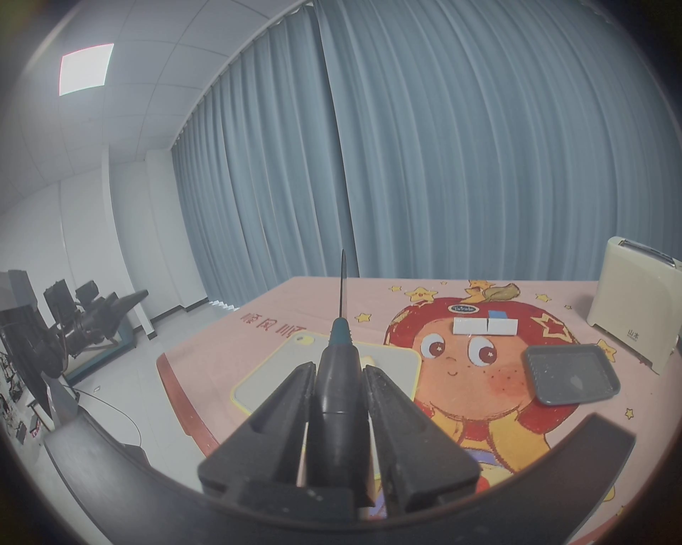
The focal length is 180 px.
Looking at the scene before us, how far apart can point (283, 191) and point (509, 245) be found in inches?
58.86

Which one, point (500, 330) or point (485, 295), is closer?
point (500, 330)

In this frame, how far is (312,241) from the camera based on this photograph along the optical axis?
1321 mm

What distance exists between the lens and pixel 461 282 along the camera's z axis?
0.463m

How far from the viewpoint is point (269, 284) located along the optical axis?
1.769 meters

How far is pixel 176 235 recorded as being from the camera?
2419 mm

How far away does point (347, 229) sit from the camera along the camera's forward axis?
1132 millimetres

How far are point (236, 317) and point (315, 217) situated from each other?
2.864 feet

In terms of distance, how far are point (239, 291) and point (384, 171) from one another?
2.079m

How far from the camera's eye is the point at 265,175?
1.316m

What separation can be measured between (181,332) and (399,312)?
9.551 feet

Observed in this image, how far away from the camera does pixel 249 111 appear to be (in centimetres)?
117.5

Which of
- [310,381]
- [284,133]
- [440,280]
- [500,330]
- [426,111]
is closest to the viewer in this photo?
[310,381]

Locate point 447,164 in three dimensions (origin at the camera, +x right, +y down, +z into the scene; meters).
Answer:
(0.535, -0.538, 0.759)

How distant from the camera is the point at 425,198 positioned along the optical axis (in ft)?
2.824

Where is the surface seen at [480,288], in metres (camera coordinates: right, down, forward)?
(0.363, 0.045, 0.409)

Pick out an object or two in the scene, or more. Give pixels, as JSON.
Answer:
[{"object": "dark grey tray", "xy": [573, 374]}]
